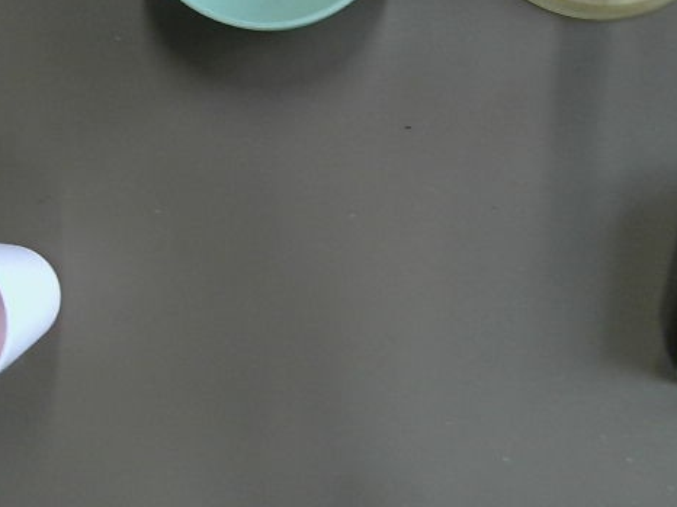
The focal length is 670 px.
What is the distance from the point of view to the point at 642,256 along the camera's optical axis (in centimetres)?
37.5

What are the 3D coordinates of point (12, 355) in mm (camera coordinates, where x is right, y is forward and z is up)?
(-159, 323, -50)

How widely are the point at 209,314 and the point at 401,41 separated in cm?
18.5

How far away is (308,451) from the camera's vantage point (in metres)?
0.384

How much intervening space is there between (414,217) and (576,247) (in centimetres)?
8.8

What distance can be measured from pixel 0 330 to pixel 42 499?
0.101 meters

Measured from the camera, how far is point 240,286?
37.7 cm

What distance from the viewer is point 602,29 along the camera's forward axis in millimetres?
364

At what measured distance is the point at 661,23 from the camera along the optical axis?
1.195 feet

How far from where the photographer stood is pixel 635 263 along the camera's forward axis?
14.76 inches

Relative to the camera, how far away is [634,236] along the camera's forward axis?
37.4cm

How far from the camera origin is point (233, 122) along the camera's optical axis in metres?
0.369

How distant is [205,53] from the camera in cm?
36.5

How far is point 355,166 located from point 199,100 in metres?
0.094

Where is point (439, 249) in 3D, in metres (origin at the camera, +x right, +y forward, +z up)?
(0.055, 0.375, 0.003)

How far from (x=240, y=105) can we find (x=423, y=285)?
14.3 centimetres

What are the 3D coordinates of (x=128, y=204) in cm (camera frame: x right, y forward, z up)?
(-11.9, 37.3, 2.8)

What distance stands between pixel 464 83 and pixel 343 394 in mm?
184
